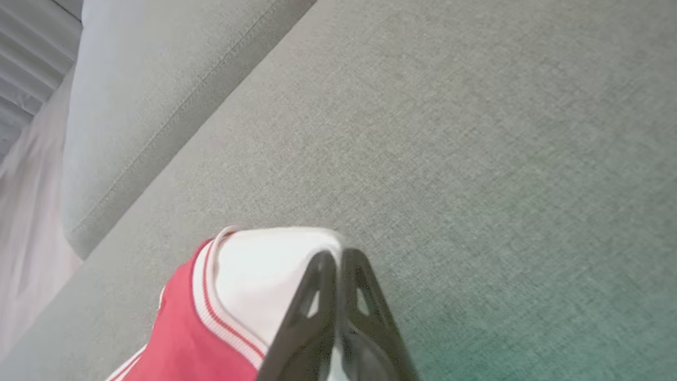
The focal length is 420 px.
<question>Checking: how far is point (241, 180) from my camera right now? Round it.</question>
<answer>27 centimeters.</answer>
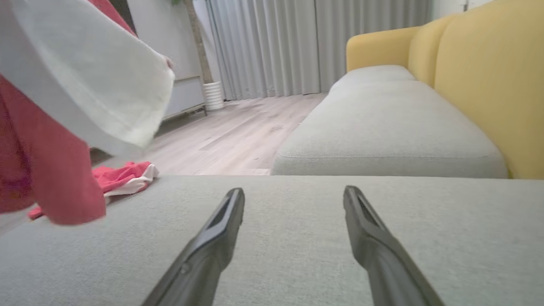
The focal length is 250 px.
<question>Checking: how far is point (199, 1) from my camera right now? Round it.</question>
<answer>375 centimeters.</answer>
